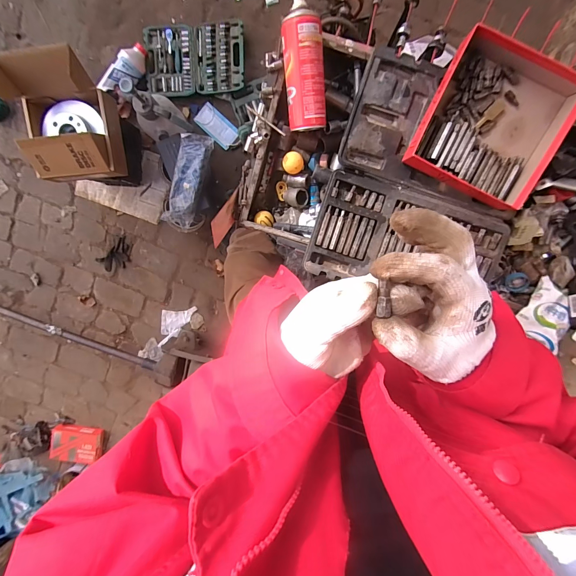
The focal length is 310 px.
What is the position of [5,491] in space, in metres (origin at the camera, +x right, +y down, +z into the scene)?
(-1.218, 0.876, 1.322)

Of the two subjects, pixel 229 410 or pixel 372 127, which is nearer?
pixel 229 410

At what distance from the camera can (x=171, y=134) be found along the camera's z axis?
109.4 centimetres

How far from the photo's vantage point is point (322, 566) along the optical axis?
169mm

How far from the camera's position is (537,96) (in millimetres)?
495

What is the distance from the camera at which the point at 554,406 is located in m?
0.264

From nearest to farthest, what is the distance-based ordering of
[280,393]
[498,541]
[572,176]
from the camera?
[498,541]
[280,393]
[572,176]

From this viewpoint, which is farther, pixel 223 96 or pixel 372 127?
pixel 223 96

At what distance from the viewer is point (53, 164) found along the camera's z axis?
1.006 m

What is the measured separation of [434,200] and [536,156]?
0.164m

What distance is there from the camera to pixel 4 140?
50.42 inches

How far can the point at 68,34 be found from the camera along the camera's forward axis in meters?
1.198

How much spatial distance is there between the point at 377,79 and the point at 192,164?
71.6 centimetres

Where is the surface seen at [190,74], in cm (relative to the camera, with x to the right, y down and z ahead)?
(-37.1, -80.7, 116.0)

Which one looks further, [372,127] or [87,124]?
[87,124]

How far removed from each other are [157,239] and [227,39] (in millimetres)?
802

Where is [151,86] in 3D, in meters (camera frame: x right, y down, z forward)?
(-0.524, -0.772, 1.174)

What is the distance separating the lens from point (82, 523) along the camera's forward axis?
0.229 m

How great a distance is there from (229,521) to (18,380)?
1719 mm

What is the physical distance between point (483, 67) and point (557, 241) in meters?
0.361

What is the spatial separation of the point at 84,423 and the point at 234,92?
5.132 feet

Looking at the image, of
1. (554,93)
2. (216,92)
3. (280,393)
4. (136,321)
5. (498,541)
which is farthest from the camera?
(136,321)

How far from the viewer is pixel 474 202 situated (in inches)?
21.45
